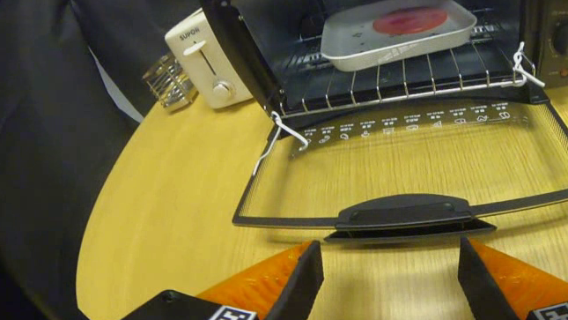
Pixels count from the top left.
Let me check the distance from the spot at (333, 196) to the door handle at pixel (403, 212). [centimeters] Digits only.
9.4
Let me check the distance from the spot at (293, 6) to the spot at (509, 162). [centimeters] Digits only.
31.4
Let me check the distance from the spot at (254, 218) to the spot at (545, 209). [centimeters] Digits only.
21.6
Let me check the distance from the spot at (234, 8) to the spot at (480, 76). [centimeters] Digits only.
20.9
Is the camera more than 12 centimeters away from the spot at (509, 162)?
yes
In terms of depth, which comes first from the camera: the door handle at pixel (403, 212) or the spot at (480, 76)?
door handle at pixel (403, 212)
